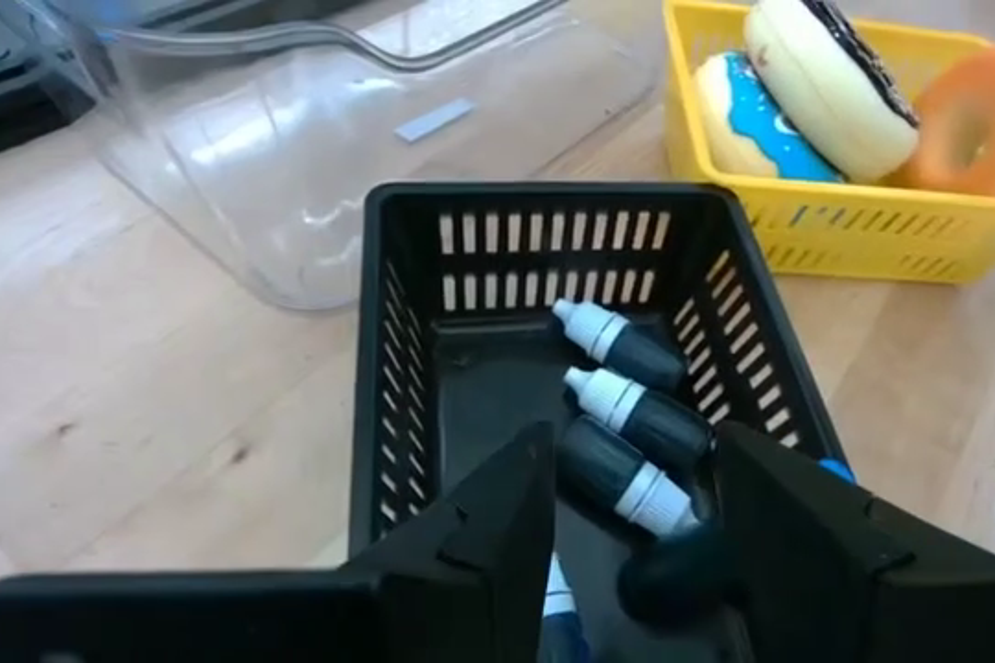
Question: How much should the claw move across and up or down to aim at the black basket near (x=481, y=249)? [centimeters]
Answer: 4 centimeters to the left, 2 centimeters up

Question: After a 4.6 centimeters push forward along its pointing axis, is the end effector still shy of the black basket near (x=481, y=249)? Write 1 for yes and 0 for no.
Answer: 1

